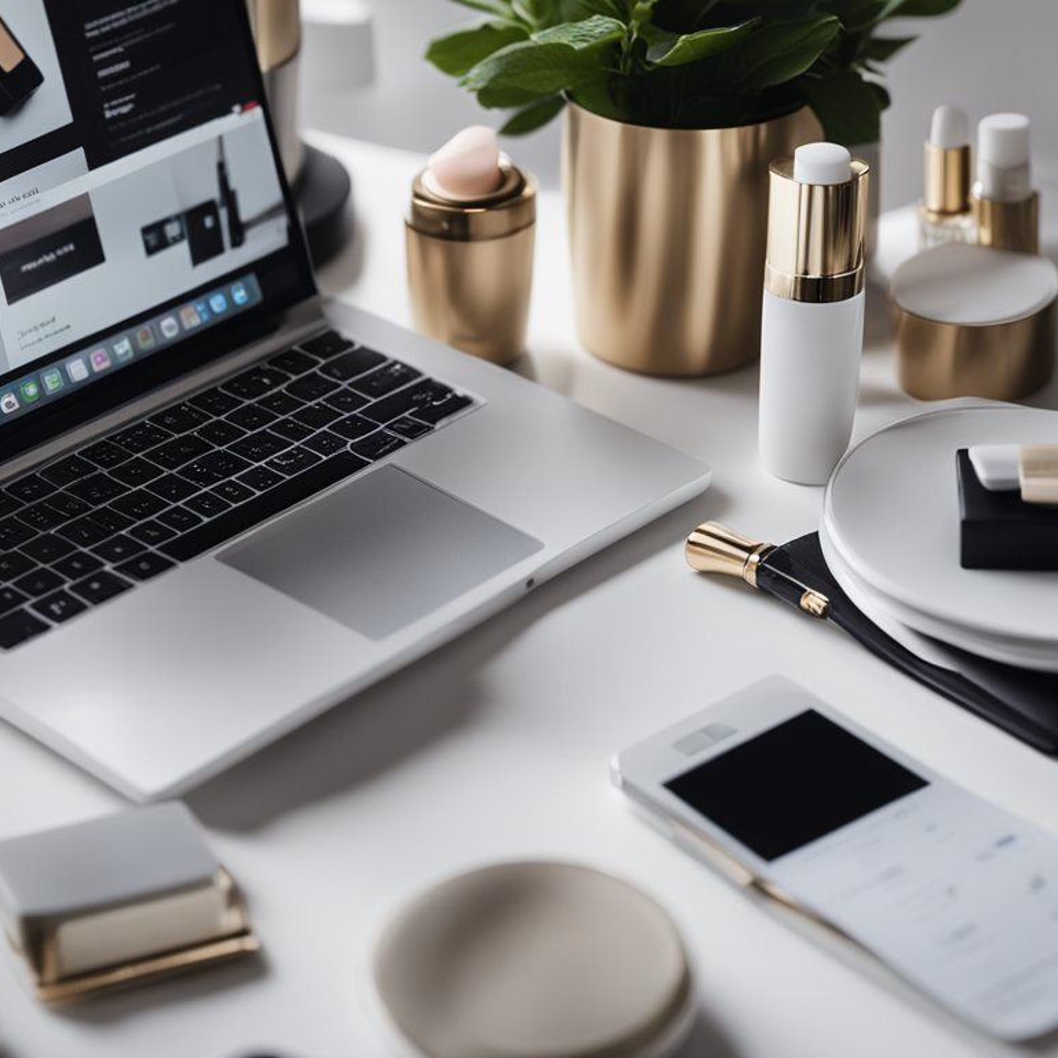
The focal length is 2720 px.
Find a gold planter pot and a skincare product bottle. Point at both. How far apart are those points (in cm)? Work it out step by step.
Gold planter pot: pixel (671, 237), depth: about 117.6 cm
Skincare product bottle: pixel (812, 310), depth: about 109.1 cm
Offset across the image: about 6.0 cm
Depth offset = 117.6 - 109.1 = 8.5 cm
Distance = sqrt(offset across the image^2 + depth offset^2) = sqrt(6.0^2 + 8.5^2) = 10.4 cm
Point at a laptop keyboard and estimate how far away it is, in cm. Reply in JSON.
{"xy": [161, 488], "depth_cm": 112.0}
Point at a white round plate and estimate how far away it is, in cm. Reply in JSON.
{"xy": [1039, 606], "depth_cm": 100.1}
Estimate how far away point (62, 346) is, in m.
1.151
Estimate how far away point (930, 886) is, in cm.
91.6
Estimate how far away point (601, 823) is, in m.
0.968
